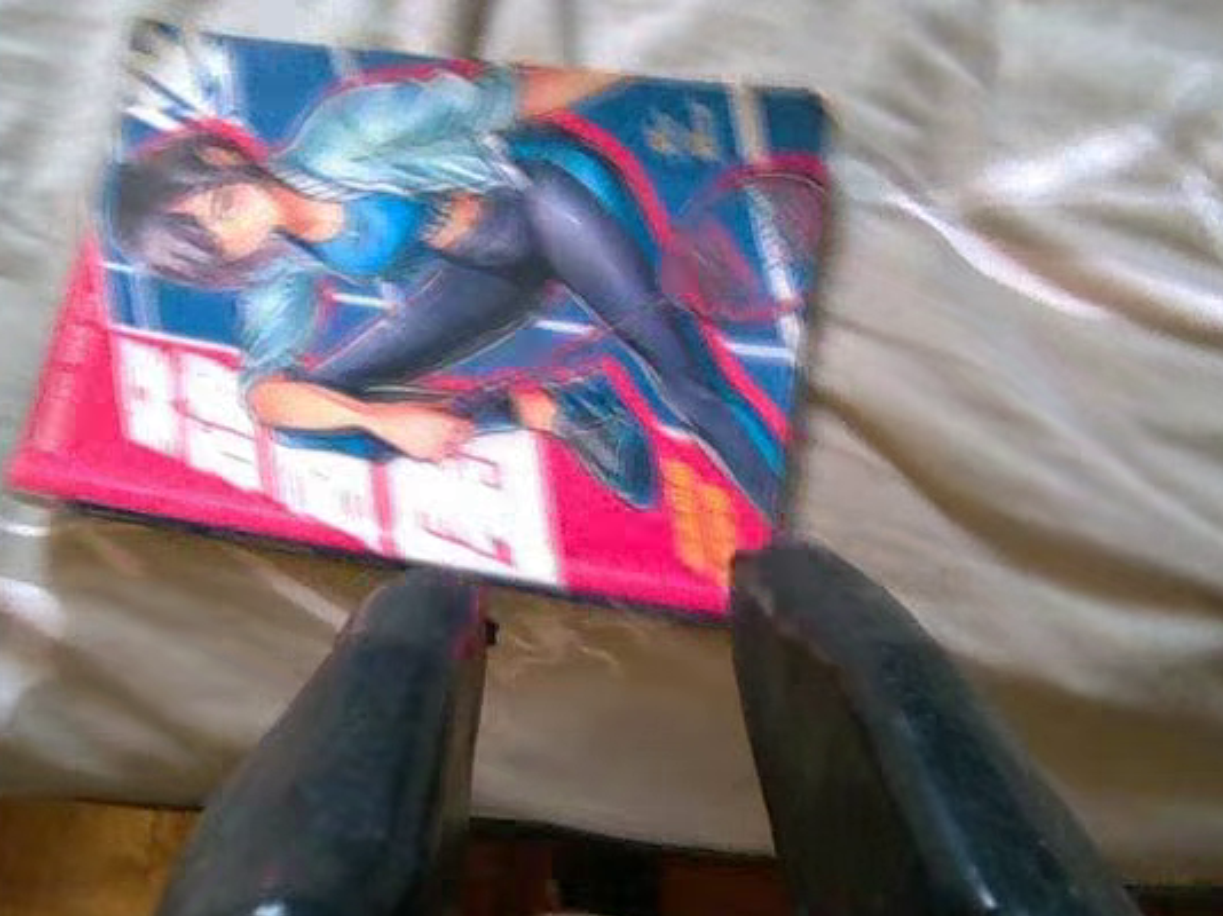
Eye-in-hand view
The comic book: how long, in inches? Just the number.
8.3
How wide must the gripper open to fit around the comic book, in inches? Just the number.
5.7
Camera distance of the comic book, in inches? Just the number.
10.0
